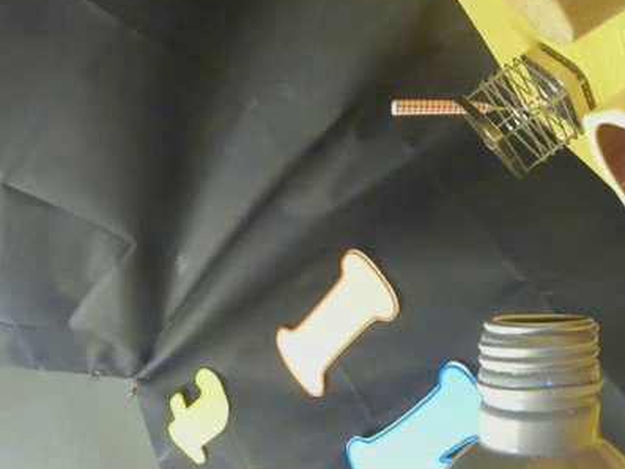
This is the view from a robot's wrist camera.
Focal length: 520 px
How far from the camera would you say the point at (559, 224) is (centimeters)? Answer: Looking through the camera, the point at (559, 224) is about 62.5 centimeters away.
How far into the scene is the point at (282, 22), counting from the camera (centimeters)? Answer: The point at (282, 22) has a depth from the camera of 74.6 centimeters.
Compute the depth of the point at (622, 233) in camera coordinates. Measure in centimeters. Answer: In camera coordinates, the point at (622, 233) has a depth of 55.4 centimeters.
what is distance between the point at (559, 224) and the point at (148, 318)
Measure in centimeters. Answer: distance from the point at (559, 224) to the point at (148, 318) is roughly 97.7 centimeters
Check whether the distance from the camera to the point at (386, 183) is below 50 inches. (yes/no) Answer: yes
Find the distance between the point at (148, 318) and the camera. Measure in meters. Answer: From the lens, the point at (148, 318) is about 1.223 meters away.
